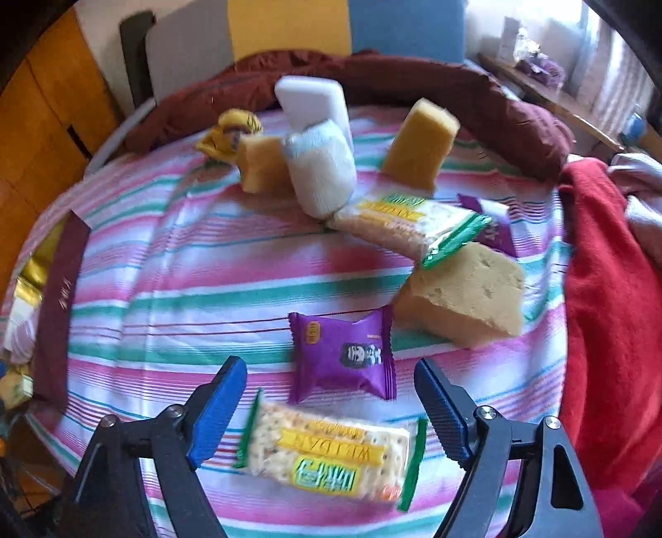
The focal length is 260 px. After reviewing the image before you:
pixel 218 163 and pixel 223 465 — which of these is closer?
pixel 223 465

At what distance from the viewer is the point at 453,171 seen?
230 millimetres

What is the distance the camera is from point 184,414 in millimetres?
68

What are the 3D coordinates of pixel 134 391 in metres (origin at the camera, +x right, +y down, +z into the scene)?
(-0.159, 0.082, 0.150)

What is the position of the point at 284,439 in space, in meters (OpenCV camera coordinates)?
(-0.025, 0.083, 0.122)

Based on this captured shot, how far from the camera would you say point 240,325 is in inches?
6.78

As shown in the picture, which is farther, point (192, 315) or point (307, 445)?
point (192, 315)

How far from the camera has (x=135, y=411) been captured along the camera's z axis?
0.142 meters

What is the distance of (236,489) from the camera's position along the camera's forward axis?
0.398 feet

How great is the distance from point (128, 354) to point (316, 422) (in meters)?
0.171

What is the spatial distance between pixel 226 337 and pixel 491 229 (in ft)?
0.718

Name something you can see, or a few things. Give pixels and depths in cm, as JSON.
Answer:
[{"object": "striped bedcover", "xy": [174, 257], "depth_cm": 19.9}, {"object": "cracker packet", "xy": [331, 464], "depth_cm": 11.4}, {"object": "pale sponge block", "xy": [464, 294], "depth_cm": 13.3}, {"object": "purple snack pouch", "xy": [344, 358], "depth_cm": 13.5}, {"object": "rolled white cloth", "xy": [323, 174], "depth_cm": 17.5}, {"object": "white bar", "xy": [310, 104], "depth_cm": 15.9}]

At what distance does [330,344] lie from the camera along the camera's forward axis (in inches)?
5.45

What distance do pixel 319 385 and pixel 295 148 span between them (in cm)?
15.2

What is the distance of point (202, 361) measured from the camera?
161mm

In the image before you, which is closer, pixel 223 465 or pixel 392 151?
pixel 223 465

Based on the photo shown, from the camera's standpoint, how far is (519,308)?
0.128 meters

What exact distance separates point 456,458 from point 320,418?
85mm
